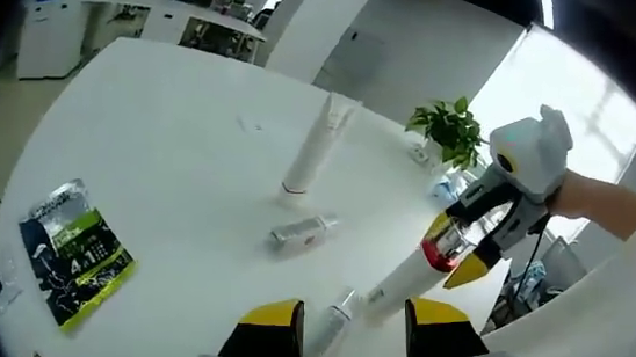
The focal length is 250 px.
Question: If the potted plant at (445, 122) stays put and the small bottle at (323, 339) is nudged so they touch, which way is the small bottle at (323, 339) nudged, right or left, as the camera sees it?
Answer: right

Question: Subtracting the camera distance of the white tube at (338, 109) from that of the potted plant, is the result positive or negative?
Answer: positive

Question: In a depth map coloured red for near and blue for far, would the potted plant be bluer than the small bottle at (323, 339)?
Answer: yes

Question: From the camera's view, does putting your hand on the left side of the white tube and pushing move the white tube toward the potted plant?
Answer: yes

